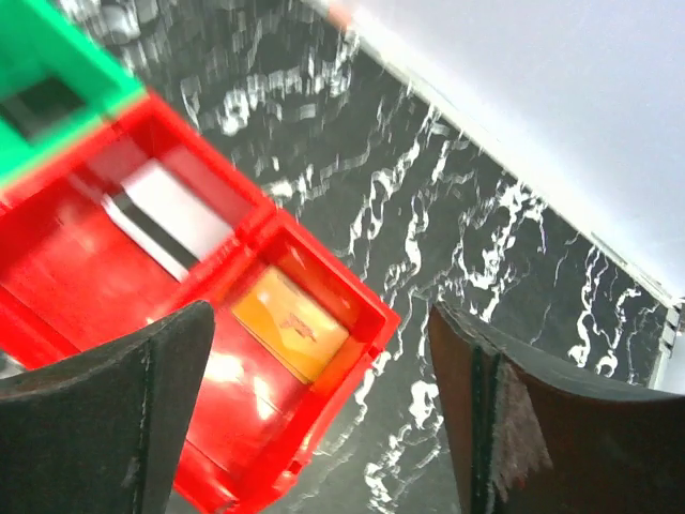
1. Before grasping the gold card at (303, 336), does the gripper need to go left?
yes
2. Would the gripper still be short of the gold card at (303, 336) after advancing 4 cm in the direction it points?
yes
